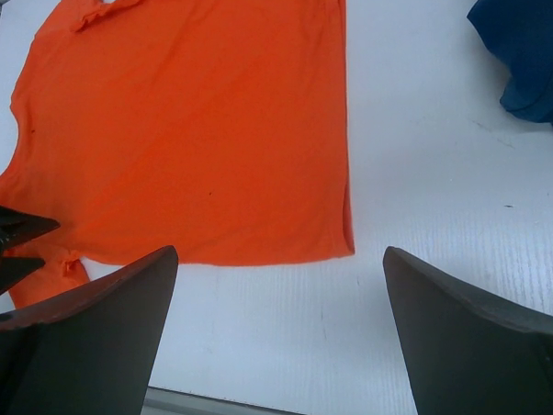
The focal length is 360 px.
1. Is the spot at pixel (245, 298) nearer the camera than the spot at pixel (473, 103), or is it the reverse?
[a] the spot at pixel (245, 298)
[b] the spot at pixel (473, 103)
b
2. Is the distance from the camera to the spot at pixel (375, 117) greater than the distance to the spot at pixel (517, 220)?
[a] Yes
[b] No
a
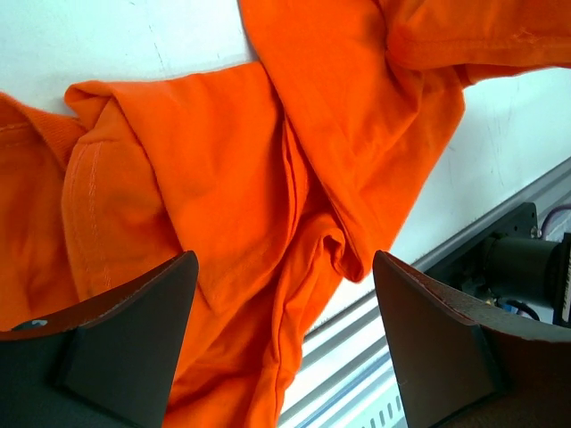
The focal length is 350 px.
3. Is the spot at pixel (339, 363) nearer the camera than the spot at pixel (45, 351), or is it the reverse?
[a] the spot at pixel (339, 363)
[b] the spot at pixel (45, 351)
b
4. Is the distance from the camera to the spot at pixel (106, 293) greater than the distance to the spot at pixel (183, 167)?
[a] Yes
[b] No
b
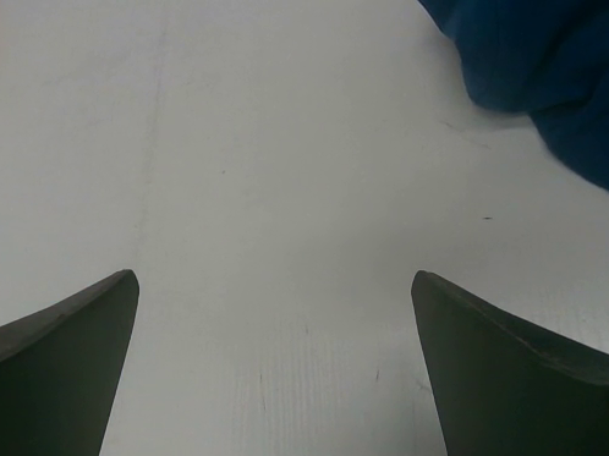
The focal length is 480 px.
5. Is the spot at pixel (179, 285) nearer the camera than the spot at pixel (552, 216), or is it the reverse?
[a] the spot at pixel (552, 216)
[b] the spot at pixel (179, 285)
a
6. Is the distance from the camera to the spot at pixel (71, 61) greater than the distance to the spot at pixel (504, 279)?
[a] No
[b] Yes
b
